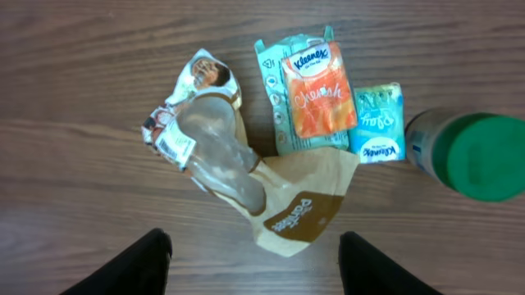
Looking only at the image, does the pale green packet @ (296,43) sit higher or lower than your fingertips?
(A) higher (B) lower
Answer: A
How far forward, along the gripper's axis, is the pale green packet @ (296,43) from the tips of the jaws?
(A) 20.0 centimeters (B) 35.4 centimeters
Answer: A
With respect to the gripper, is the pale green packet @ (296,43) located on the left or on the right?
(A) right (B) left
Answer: A
